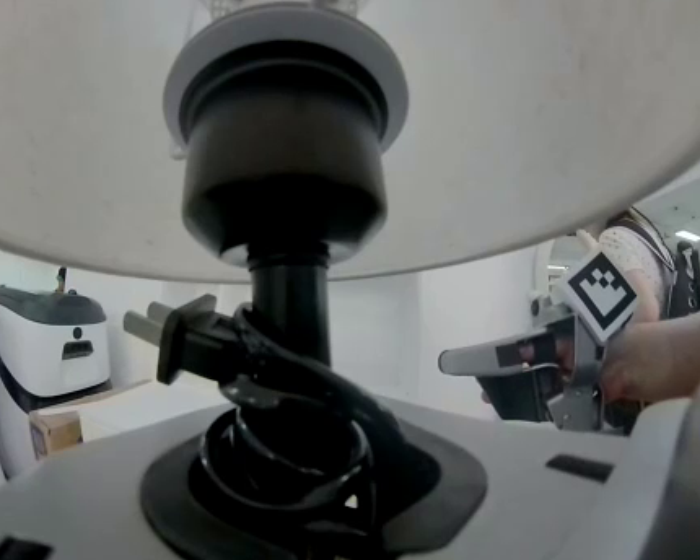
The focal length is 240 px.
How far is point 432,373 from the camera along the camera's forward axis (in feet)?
3.05

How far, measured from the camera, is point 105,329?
0.82 m

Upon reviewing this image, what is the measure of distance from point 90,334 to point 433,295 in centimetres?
154.4

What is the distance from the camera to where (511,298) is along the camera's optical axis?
117.1 cm

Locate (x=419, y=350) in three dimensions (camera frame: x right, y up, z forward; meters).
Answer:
(0.258, -0.259, 0.887)

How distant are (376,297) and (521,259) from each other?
0.82 meters

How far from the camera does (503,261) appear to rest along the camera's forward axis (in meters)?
1.19

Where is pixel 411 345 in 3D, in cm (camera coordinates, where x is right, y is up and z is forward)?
(23.9, -25.3, 93.5)

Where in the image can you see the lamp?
[288, 297]

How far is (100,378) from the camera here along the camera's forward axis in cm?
74.1

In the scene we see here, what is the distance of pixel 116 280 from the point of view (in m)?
0.97

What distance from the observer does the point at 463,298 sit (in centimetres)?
114.3

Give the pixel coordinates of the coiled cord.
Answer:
[279,435]

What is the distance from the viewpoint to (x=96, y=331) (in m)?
0.75

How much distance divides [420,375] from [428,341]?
134mm

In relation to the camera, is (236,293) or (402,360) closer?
(236,293)

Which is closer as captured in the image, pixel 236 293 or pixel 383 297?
pixel 236 293

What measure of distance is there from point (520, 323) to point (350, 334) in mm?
876
